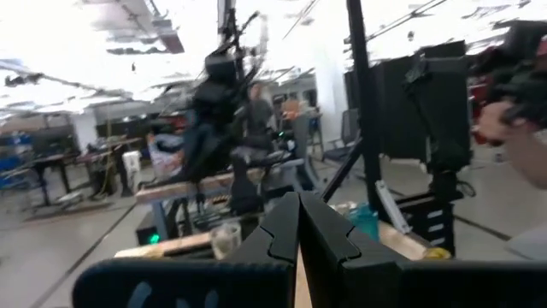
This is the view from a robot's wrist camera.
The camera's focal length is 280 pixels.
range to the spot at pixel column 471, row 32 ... 4.08m
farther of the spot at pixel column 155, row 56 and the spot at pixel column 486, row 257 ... the spot at pixel column 155, row 56
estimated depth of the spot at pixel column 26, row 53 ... 4.19m
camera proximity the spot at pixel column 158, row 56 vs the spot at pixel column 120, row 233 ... the spot at pixel column 120, row 233
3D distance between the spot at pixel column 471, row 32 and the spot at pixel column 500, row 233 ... 3.27m
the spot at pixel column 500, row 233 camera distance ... 2.25m
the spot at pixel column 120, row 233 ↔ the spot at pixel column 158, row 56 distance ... 3.02m
